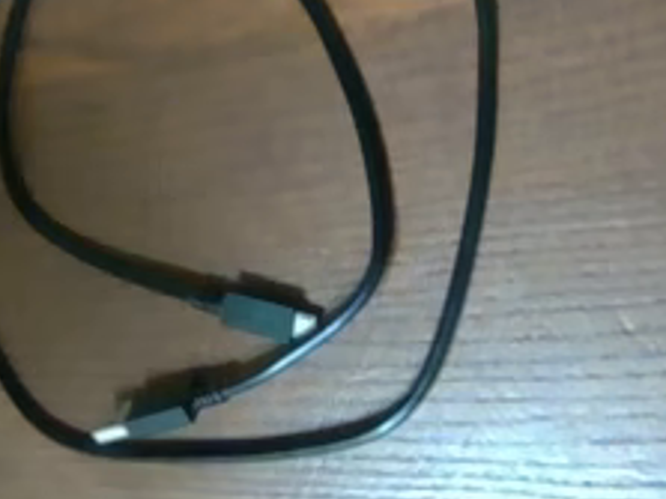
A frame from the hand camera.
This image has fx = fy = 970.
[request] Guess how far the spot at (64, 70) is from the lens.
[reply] Approximately 28.6 centimetres
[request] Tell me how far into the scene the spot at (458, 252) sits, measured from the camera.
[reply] Approximately 24.5 centimetres
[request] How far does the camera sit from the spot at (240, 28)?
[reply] Approximately 26.4 centimetres
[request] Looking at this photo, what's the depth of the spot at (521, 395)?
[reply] Approximately 24.2 centimetres
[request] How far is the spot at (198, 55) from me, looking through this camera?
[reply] Approximately 26.9 centimetres
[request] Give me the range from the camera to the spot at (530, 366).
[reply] Approximately 24.1 centimetres
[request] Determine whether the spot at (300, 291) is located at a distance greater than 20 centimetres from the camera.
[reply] Yes
